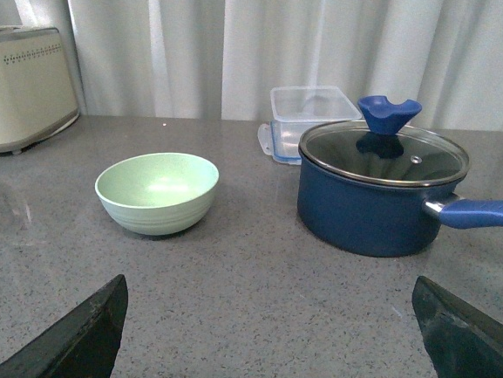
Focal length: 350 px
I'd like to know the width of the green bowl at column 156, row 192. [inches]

4.7 in

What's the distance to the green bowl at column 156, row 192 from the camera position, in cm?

42.8 cm

